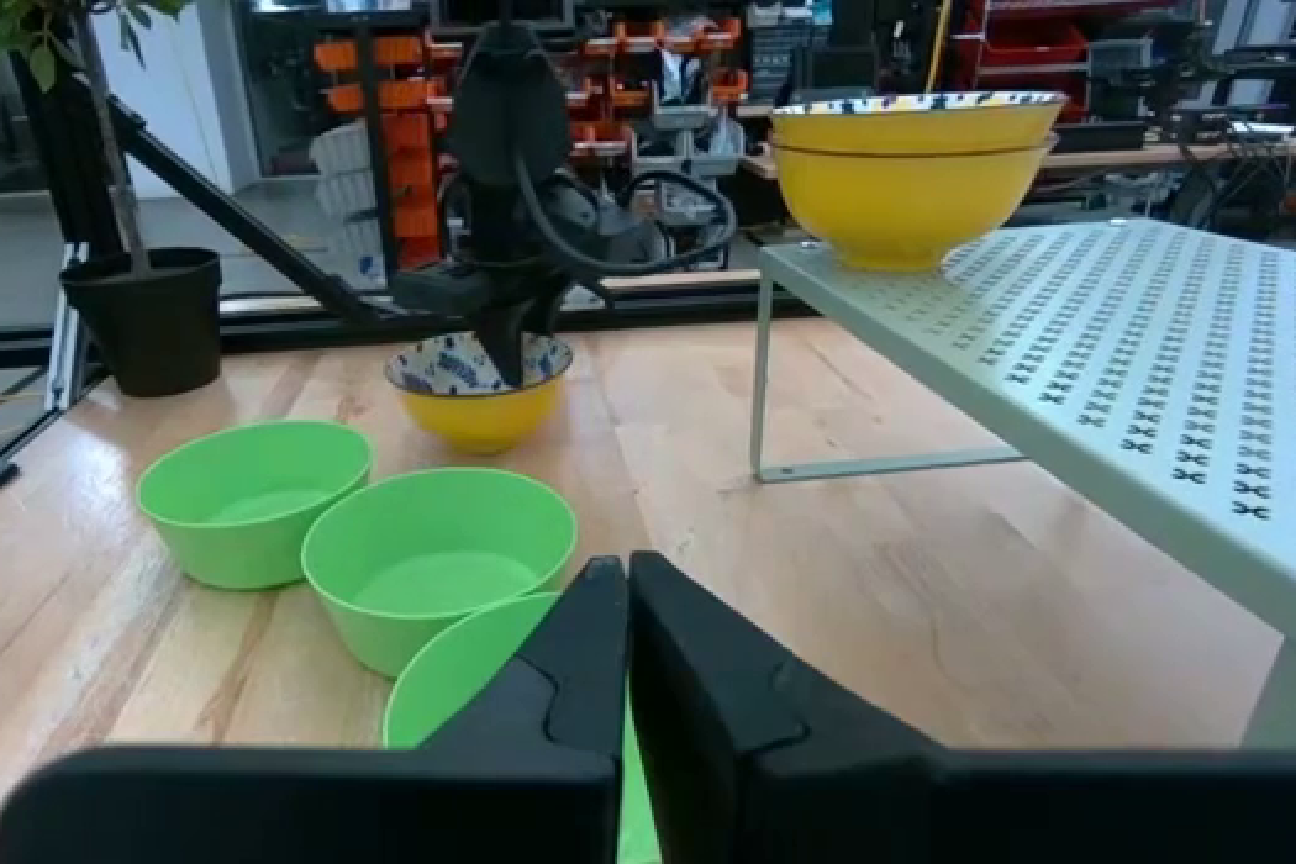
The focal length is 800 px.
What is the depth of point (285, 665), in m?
0.345
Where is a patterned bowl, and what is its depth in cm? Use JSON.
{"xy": [482, 415], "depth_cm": 50.0}
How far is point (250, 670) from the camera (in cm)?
34.4
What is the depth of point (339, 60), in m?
2.645
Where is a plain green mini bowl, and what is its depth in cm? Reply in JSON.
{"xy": [235, 492], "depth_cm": 46.4}
